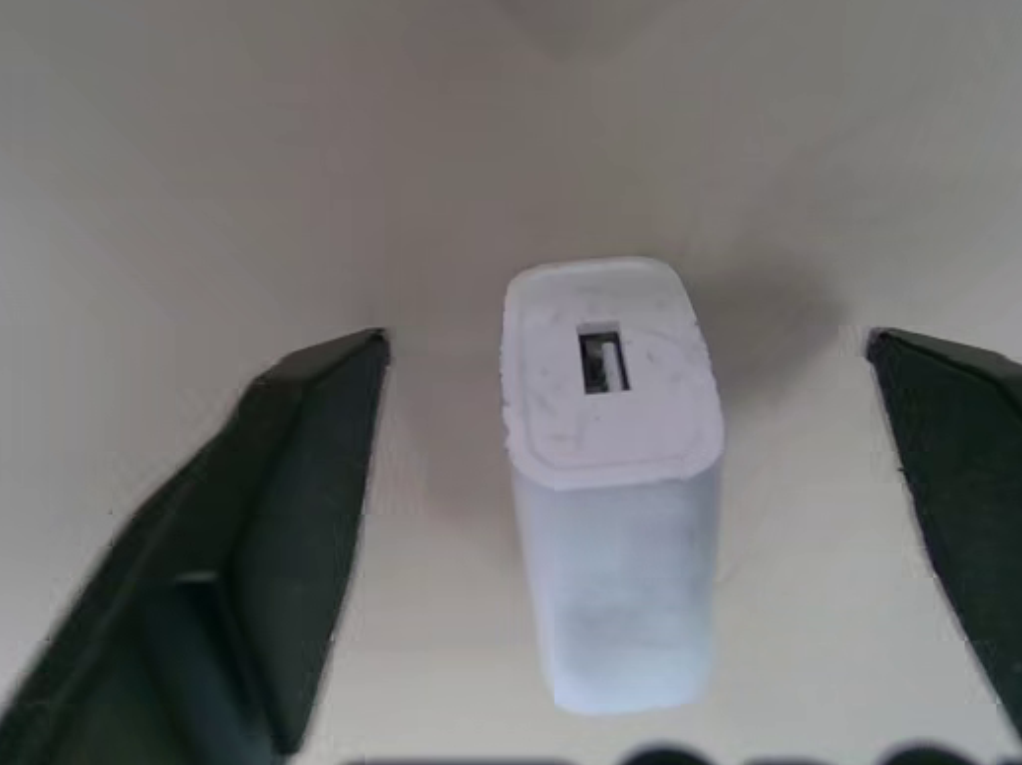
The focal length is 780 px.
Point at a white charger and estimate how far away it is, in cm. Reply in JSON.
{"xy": [610, 470], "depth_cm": 8.1}
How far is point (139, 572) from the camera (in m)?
0.06
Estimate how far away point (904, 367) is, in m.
0.09
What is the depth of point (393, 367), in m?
0.11
